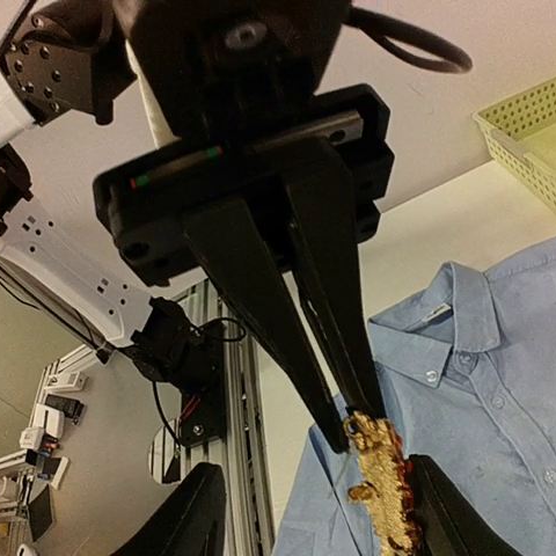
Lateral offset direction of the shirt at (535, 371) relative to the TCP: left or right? For the shirt at (535, 371), it's right.
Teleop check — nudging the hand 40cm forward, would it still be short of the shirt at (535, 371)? no
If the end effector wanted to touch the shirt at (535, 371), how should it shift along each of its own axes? Move 21.8cm right, 14.2cm down and 20.0cm forward.
